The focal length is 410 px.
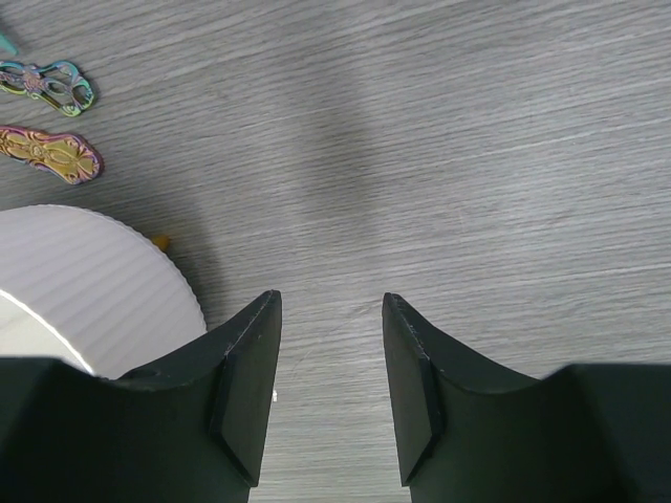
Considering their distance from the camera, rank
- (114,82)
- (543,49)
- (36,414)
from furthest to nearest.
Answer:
1. (114,82)
2. (543,49)
3. (36,414)

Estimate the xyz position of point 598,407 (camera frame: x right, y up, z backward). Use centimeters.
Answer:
(2.1, -1.3, -3.3)

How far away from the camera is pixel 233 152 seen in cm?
20.5

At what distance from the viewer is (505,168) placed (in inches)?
7.48

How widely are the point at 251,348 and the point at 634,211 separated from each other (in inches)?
7.38

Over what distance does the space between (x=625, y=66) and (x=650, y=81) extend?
1.2 centimetres

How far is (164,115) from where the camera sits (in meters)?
0.20

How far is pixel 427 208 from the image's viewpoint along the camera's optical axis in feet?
0.66

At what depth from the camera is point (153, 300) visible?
18.0 cm

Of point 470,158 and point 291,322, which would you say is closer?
point 470,158

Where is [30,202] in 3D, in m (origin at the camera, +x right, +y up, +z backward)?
(-0.174, 0.027, -0.231)

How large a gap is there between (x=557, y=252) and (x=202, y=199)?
0.18 m

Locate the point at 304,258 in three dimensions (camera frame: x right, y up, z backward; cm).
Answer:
(-1.7, -0.4, -22.0)

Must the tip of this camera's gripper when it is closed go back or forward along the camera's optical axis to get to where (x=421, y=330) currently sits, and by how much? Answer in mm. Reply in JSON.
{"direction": "back", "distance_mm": 45}

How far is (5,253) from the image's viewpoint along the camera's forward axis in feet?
0.48

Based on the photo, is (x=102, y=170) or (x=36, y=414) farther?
(x=102, y=170)

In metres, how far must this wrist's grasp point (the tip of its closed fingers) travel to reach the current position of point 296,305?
0.08

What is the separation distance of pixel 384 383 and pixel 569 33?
0.640ft

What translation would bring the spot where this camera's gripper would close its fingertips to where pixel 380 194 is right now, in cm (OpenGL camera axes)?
(2.4, 4.6, -5.3)

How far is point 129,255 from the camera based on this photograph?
185 mm

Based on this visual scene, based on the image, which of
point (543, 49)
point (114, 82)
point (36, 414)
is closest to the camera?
point (36, 414)

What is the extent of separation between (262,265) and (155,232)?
63 mm

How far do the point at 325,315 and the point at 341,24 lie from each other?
14.5 cm

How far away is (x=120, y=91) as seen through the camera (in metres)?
0.20

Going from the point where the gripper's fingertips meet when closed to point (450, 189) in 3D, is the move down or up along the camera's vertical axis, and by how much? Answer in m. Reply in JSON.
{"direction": "up", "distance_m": 0.048}

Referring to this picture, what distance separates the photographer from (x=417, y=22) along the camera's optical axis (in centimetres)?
17.4
